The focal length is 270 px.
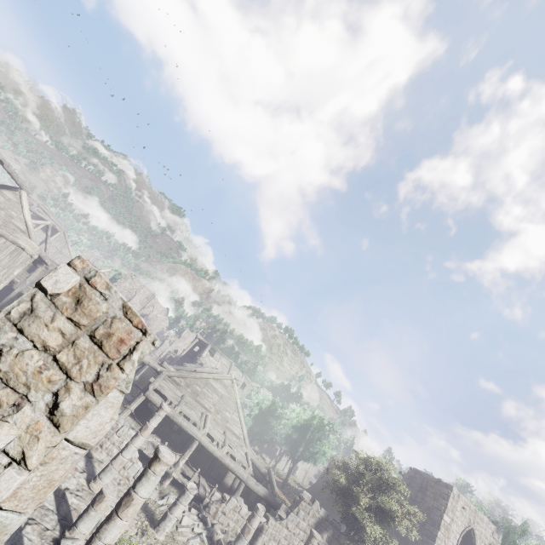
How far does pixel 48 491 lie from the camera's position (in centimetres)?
280

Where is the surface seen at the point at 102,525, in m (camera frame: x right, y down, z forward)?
(-3.88, 5.79, 6.23)

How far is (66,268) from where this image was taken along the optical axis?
2879mm

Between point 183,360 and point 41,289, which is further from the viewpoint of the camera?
point 183,360

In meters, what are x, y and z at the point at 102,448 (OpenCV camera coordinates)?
(-8.74, 9.05, 14.02)

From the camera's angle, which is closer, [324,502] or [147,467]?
[147,467]

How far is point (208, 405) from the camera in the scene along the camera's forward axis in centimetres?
2048

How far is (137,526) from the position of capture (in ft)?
38.0

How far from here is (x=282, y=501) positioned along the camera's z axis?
23.4 meters

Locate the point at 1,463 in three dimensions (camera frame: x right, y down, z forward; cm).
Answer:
(-238, 168, 239)

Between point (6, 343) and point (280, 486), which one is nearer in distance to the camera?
point (6, 343)

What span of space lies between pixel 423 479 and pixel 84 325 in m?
31.5

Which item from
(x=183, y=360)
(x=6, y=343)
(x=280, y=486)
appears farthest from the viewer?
(x=183, y=360)

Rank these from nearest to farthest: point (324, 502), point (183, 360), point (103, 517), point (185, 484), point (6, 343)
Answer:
point (6, 343) → point (103, 517) → point (185, 484) → point (324, 502) → point (183, 360)

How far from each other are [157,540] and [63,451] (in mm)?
13376

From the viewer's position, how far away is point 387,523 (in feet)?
61.4

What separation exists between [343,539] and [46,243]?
41868 millimetres

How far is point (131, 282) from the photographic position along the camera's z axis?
47.1 meters

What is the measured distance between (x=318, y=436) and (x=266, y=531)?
1419 cm

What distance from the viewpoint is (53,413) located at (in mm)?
2592

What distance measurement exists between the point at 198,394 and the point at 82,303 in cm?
2006

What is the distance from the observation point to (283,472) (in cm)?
4094

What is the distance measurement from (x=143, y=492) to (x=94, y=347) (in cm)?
599
